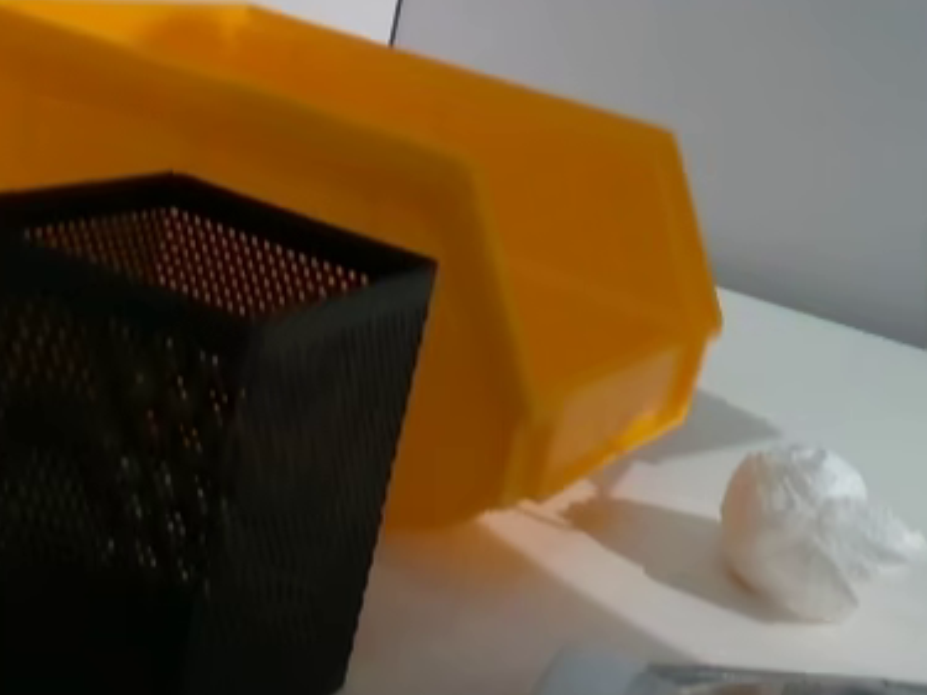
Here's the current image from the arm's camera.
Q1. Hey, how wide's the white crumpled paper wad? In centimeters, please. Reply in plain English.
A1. To grasp the white crumpled paper wad, the gripper must open about 5.3cm.

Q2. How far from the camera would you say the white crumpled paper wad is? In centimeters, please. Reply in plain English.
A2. The camera's distance to the white crumpled paper wad comes out to 43.4cm.

